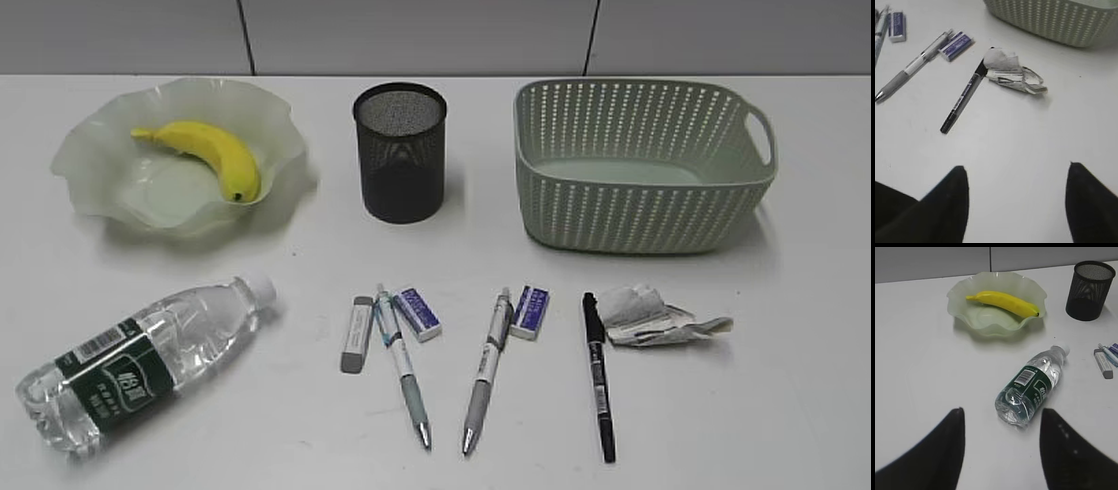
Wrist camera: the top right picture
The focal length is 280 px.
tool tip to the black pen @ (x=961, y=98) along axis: 23.7 centimetres.
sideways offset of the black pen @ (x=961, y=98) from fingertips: 6.7 centimetres to the left.
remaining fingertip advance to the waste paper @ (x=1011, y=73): 25.5 centimetres.
